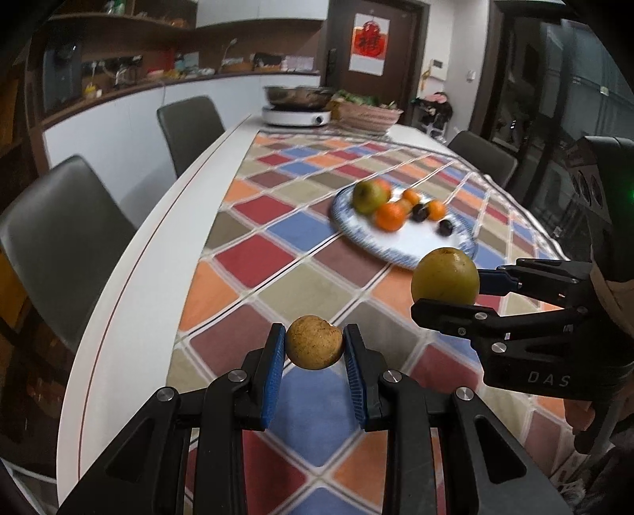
After rotating the image a quarter turn to the right, would the green-yellow fruit at (444, 276) sit above or below the small speckled tan fruit at (314, 343)?
(A) below
(B) above
A

If the column index for the small speckled tan fruit at (314, 343) were accidentally copied from the green-yellow fruit at (444, 276), would it be too large or too small, with columns numbered left to right?
(A) too large
(B) too small
A

